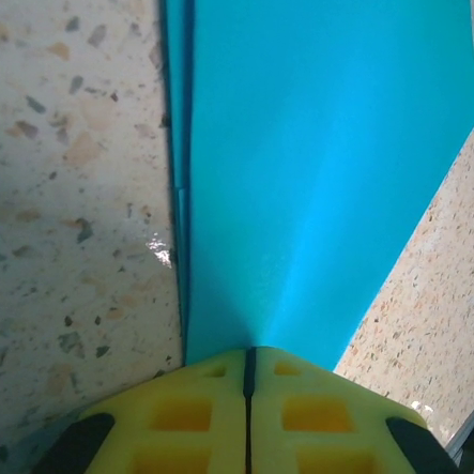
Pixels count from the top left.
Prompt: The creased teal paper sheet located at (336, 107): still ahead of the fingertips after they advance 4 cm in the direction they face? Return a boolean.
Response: False

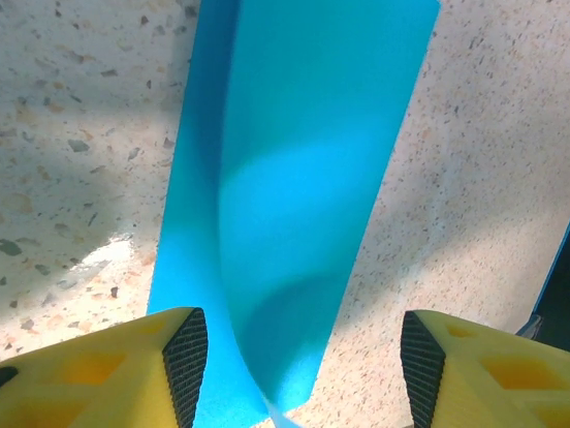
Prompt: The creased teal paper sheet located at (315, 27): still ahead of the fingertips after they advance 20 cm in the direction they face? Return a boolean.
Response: False

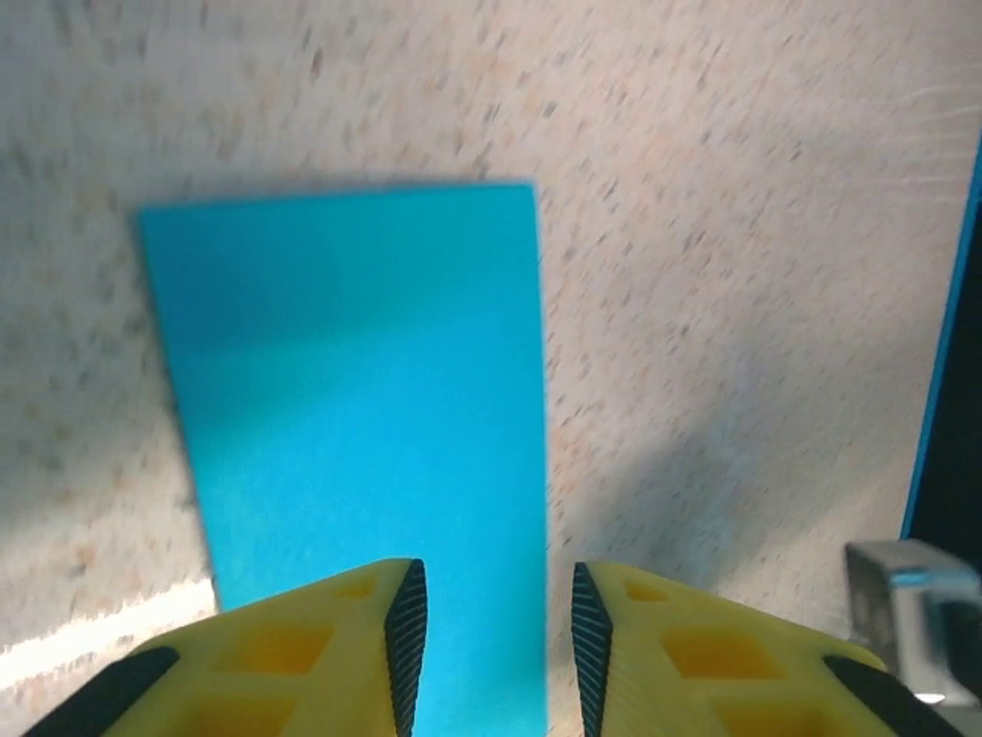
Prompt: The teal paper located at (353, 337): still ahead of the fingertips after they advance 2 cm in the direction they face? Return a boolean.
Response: True

